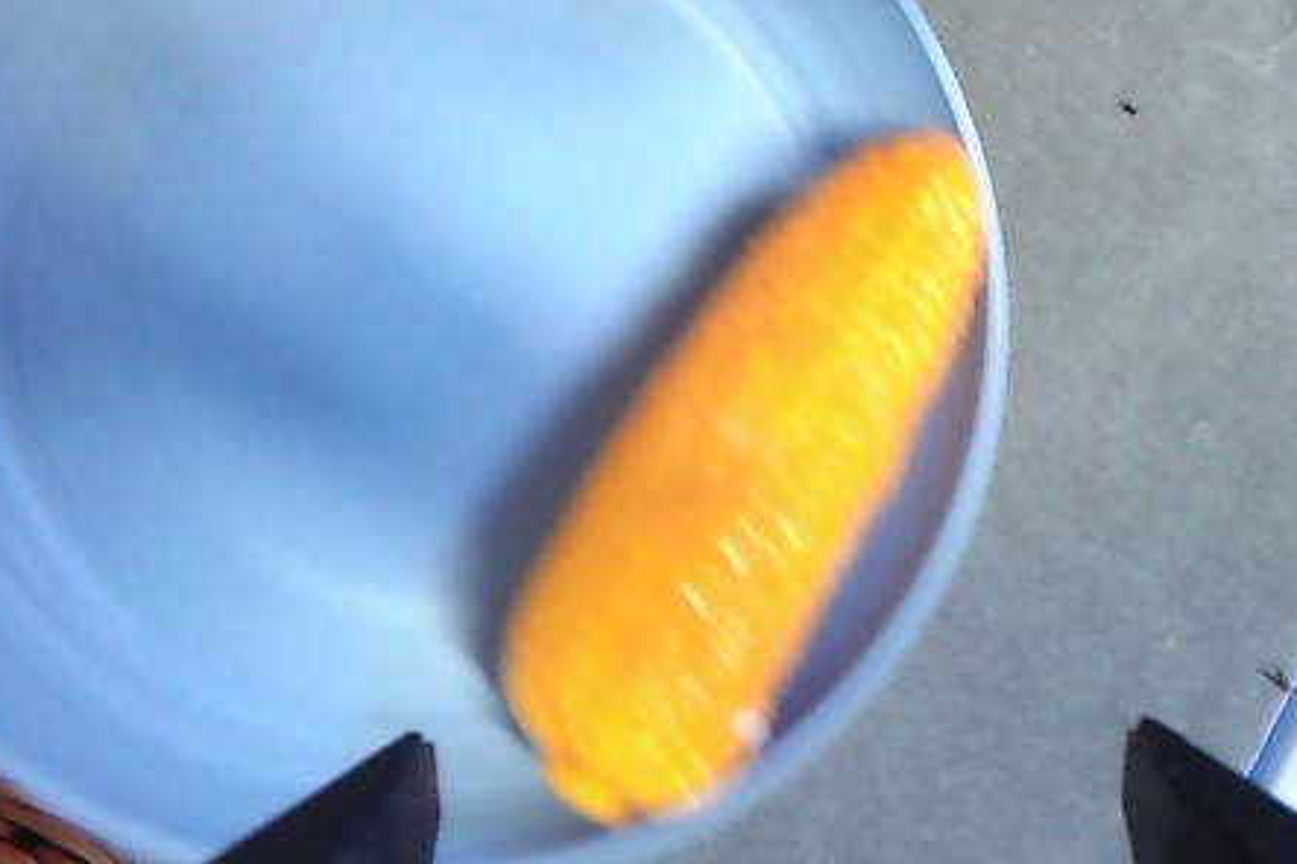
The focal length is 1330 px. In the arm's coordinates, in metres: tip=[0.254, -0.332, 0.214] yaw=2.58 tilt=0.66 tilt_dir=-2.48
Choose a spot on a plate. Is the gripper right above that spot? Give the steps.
Plate: pixel (212, 326)
Where the gripper would land: (620, 778)
Offset right in the picture ≈ -0.076 m
Offset up in the picture ≈ 0.081 m
Picture right, in the arm's axes = (cos(yaw), sin(yaw)) = (cos(2.58), sin(2.58)) = (-0.846, 0.533)
Picture up, in the arm's axes = (-sin(yaw), cos(yaw)) = (-0.533, -0.846)
Move = offset right × picture right + offset up × picture up = -0.076 × (-0.846, 0.533) + 0.081 × (-0.533, -0.846) = (0.021, -0.109) m
New position = tip + move = (0.254, -0.332) + (0.021, -0.109) = (0.275, -0.441) m
Distance to move = √(0.021² + (-0.109)²) = 0.111 m
Lined up (within 0.02 m)? 0.111 ≥ 0.02, so no
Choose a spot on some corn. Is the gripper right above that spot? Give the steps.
Corn: pixel (750, 490)
Where the gripper would land: (620, 778)
Offset right in the picture ≈ 0.021 m
Offset up in the picture ≈ 0.051 m
Picture right, in the arm's axes = (cos(yaw), sin(yaw)) = (cos(2.58), sin(2.58)) = (-0.846, 0.533)
Picture up, in the arm's axes = (-sin(yaw), cos(yaw)) = (-0.533, -0.846)
Move = offset right × picture right + offset up × picture up = 0.021 × (-0.846, 0.533) + 0.051 × (-0.533, -0.846) = (-0.045, -0.032) m
New position = tip + move = (0.254, -0.332) + (-0.045, -0.032) = (0.209, -0.364) m
Distance to move = √((-0.045)² + (-0.032)²) = 0.055 m
Lined up (within 0.02 m)? 0.055 ≥ 0.02, so no
